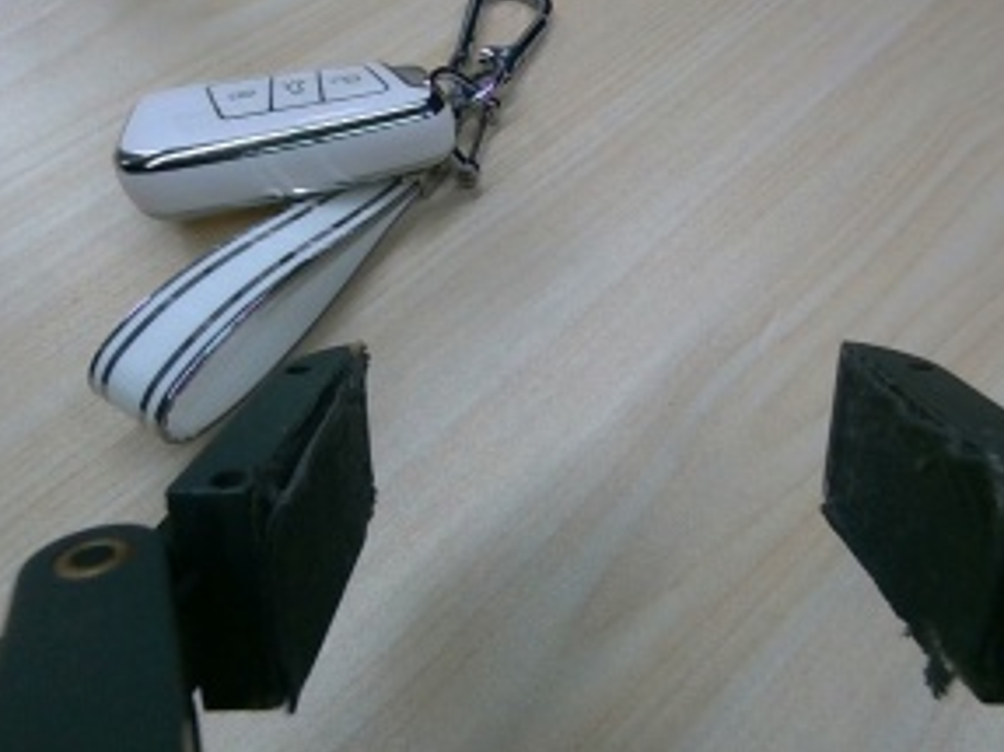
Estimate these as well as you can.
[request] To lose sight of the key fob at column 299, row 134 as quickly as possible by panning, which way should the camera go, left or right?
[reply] right
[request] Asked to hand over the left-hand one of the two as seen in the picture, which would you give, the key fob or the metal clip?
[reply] the key fob
